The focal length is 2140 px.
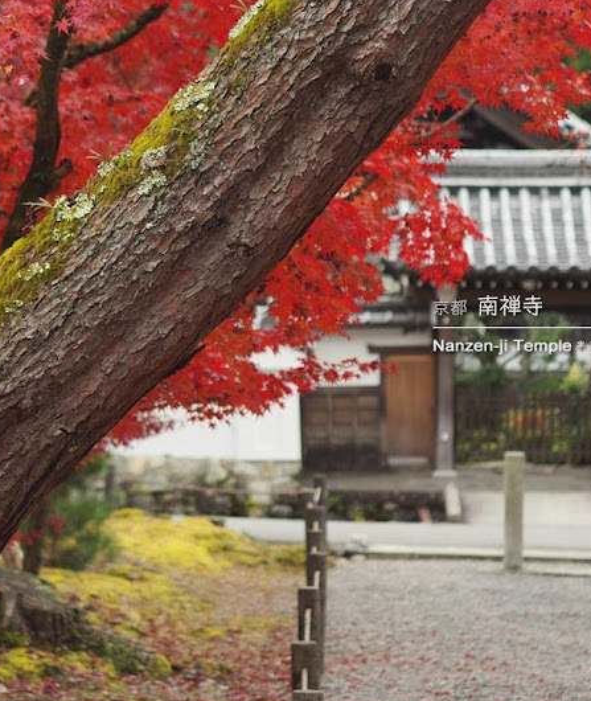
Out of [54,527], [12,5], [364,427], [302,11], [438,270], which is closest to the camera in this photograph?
[302,11]

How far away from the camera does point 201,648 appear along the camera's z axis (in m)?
17.9

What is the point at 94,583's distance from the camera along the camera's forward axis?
2086 cm

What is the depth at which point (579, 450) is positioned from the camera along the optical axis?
33.8 m

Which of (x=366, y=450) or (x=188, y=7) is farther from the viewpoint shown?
(x=366, y=450)

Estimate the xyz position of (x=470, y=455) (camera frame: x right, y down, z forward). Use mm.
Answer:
(2821, 1699, 34520)

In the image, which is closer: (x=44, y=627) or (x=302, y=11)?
(x=302, y=11)

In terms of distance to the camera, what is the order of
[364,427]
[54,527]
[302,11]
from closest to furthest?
[302,11] → [54,527] → [364,427]

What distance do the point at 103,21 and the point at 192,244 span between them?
220 inches

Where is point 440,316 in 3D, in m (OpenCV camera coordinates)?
(2.30, -0.53, 33.71)

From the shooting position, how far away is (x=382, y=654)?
1773 centimetres

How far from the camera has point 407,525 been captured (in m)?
30.9

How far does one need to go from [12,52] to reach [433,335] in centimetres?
2327

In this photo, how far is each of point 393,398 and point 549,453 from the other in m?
3.20

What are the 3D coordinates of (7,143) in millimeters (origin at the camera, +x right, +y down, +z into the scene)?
(-1661, -1192, 12319)

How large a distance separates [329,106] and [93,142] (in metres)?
5.70

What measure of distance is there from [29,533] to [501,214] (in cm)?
1642

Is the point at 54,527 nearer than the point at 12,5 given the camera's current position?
No

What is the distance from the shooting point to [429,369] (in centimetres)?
3571

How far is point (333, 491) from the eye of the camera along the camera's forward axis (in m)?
32.7

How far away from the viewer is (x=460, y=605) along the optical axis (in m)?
21.4

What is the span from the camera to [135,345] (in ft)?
23.2

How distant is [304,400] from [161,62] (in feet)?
66.4
